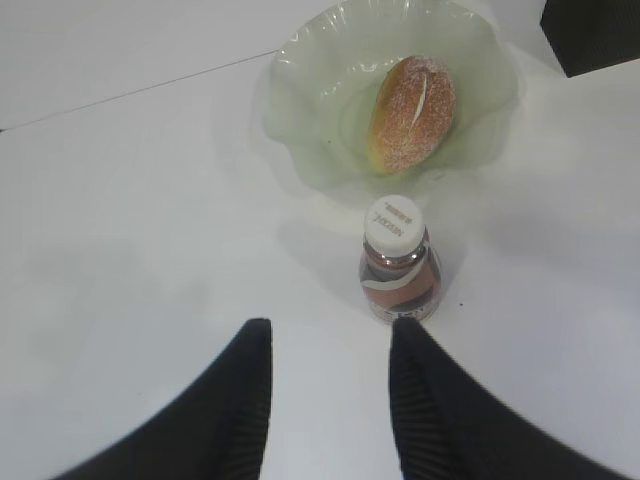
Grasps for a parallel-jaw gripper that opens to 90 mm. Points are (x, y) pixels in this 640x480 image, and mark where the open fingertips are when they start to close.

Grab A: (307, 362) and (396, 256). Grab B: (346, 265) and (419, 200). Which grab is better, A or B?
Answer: B

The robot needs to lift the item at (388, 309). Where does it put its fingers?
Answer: [[349, 262], [451, 250]]

